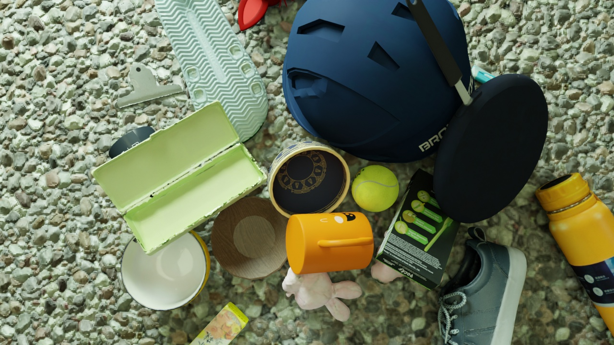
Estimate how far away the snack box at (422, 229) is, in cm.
59.0
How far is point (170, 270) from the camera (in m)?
0.581
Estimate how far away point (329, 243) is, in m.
0.533
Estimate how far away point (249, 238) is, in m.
0.616
